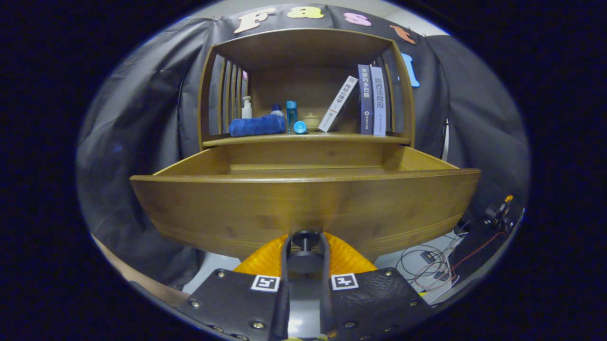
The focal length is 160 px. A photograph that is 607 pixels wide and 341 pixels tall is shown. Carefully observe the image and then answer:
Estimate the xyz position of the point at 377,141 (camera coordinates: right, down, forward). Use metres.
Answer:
(0.161, -0.096, 0.330)

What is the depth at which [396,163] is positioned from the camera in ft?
1.24

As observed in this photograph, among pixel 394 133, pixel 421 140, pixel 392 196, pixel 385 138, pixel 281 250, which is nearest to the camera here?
pixel 281 250

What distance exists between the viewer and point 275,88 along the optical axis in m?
0.57

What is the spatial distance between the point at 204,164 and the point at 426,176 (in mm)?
406

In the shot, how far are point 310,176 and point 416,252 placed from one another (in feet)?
1.69

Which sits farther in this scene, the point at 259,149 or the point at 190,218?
the point at 259,149

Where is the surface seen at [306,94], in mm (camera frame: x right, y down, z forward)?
(-10, -414, 585)

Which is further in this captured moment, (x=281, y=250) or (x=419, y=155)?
(x=419, y=155)

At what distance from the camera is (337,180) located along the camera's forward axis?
120 mm

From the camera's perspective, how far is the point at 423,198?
5.12 inches

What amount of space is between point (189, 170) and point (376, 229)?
1.095ft

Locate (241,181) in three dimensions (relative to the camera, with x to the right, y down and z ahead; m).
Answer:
(-0.054, 0.004, 0.118)

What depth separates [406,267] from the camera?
31.7 centimetres

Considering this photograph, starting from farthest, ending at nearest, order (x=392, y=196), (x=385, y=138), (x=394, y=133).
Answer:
(x=394, y=133) → (x=385, y=138) → (x=392, y=196)

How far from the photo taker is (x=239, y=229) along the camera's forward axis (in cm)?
13.7

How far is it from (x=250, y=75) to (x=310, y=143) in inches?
20.99

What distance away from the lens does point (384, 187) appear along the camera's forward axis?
0.401 feet

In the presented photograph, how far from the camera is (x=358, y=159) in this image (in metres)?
0.46

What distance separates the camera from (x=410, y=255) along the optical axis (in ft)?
1.15

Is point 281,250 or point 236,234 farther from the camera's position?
point 236,234

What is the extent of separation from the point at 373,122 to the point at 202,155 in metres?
0.45

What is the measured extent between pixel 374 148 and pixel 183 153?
0.85 m
